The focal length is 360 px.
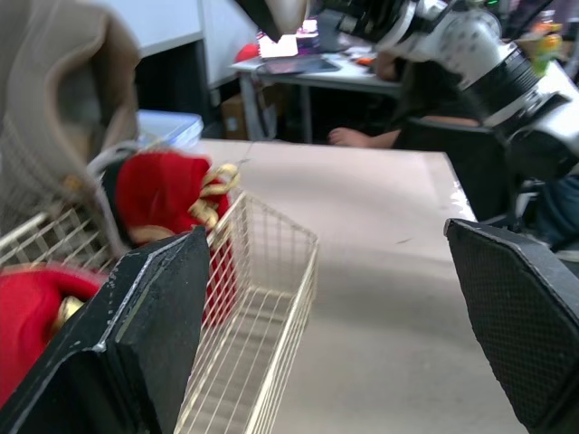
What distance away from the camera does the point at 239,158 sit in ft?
2.219

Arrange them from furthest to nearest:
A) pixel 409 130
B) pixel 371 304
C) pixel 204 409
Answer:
pixel 409 130 > pixel 371 304 > pixel 204 409

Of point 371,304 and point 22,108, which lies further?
point 371,304

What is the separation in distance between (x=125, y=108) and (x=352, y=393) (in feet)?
0.933

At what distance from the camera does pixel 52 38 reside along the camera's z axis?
0.188m

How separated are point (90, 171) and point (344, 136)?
3.054ft

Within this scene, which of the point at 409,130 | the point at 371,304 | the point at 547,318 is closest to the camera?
the point at 547,318

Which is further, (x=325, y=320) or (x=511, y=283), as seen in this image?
(x=325, y=320)

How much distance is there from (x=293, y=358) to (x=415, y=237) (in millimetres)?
246

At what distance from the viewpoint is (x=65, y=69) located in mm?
192

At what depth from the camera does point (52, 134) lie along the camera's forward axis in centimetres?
18.9

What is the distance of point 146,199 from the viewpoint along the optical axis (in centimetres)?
22.5

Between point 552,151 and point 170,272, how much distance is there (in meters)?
0.350

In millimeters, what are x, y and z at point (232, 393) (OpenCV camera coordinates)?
(-51, 148, 283)

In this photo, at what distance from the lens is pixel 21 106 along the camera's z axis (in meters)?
0.189

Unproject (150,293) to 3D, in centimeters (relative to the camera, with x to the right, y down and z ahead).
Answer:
(-2.6, 1.5, 6.5)

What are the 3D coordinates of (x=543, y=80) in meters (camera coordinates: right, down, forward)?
(0.220, -0.116, 0.314)

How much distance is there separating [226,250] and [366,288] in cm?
18.0

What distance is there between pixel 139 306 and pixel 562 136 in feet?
1.183

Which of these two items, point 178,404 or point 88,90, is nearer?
point 178,404

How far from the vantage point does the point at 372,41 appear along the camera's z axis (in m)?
0.313

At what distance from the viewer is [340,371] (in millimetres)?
311

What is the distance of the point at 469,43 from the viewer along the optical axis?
0.303 metres
